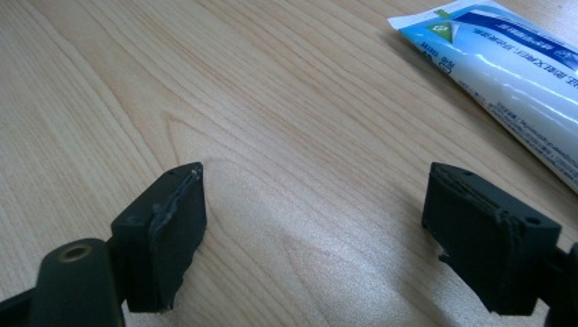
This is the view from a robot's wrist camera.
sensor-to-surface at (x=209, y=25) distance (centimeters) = 16
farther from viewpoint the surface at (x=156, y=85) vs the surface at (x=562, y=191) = surface at (x=156, y=85)
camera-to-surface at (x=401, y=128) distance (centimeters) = 12
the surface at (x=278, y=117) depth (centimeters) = 13
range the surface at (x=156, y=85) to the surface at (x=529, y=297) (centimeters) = 15
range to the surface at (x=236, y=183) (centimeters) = 11
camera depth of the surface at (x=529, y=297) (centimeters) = 6
